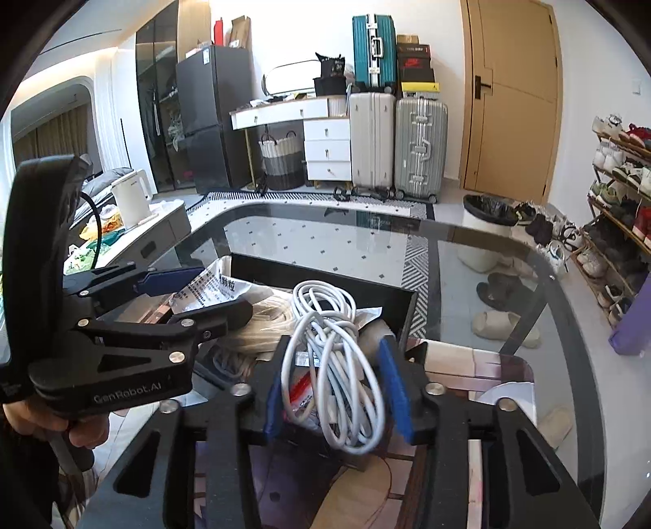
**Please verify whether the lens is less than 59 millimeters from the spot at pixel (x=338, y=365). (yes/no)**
no

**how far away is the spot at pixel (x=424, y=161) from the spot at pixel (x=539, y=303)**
1475 millimeters

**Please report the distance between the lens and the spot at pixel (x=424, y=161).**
1451 millimeters

